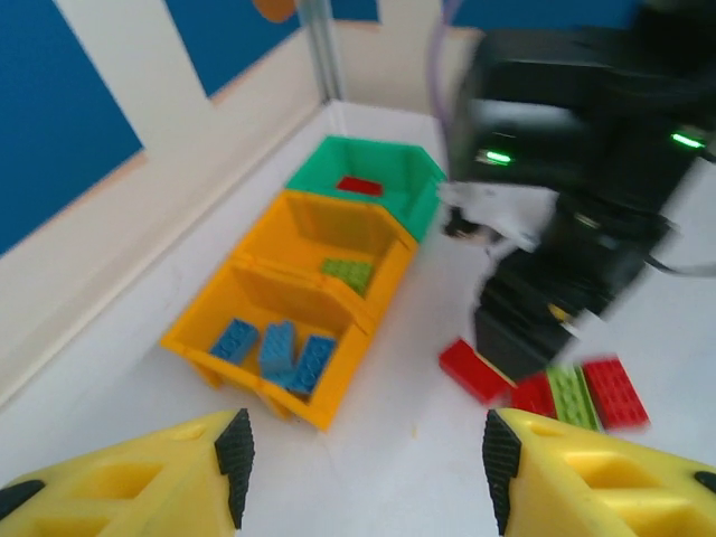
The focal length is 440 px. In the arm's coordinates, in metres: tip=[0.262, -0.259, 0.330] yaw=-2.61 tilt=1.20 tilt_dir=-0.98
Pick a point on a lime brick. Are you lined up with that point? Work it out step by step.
Lime brick: pixel (349, 271)
Where the gripper would land if lowered straight down: below the image
Gap right in the image ≈ -0.066 m
Gap up in the image ≈ 0.320 m
Image right, in the arm's axes = (cos(yaw), sin(yaw)) = (cos(-2.61), sin(-2.61)) = (-0.862, -0.507)
Image up, in the arm's axes = (-sin(yaw), cos(yaw)) = (0.507, -0.862)
Move = gap right * image right + gap up * image up = -0.066 * (-0.862, -0.507) + 0.320 * (0.507, -0.862) = (0.219, -0.242) m
Goal = tip + move = (0.262, -0.259) + (0.219, -0.242) = (0.481, -0.501) m
Length of the move = sqrt(0.219^2 + (-0.242)^2) = 0.326 m
Lined up (within 0.02 m)? 0.326 >= 0.02, so no
